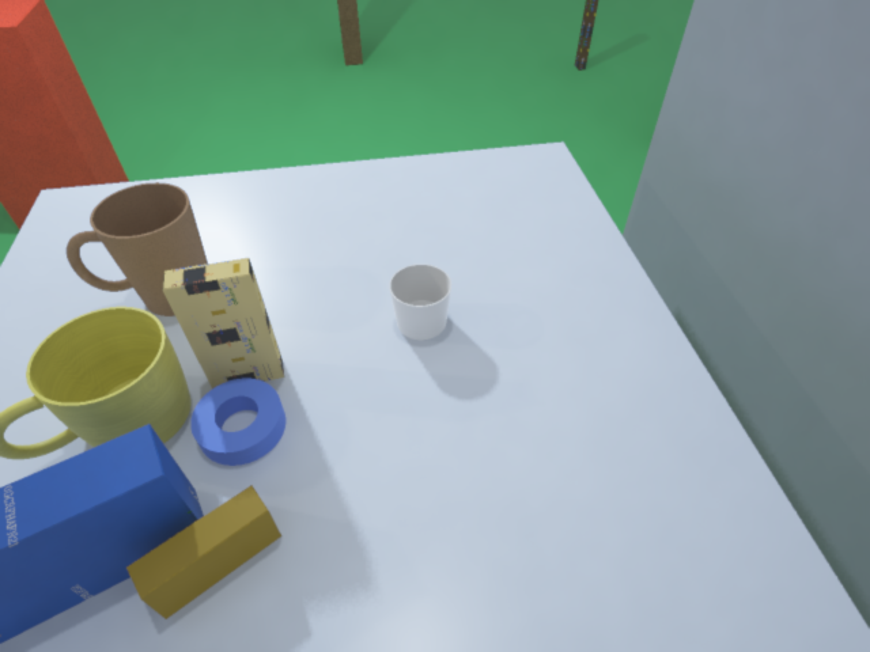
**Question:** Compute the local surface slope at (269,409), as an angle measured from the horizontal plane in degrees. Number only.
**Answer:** 0

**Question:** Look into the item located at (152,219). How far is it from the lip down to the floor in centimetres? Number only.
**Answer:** 9

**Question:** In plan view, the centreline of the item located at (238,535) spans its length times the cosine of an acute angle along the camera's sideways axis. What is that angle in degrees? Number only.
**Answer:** 40

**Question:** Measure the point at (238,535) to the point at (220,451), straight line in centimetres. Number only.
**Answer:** 8

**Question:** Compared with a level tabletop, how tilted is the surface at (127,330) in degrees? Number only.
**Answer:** 88

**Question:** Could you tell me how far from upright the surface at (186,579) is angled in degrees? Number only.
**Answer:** 0

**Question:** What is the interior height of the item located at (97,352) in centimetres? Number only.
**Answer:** 7

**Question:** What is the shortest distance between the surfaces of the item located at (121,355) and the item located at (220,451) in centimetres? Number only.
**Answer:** 1

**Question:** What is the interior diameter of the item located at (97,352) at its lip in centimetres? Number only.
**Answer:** 8

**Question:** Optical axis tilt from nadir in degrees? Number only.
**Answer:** 43

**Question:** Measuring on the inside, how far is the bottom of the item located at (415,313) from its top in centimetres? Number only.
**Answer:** 4

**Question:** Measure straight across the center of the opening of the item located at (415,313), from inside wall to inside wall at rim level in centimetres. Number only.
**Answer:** 5

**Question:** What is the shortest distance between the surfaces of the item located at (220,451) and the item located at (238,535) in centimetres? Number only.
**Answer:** 4

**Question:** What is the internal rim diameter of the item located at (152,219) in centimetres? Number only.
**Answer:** 7

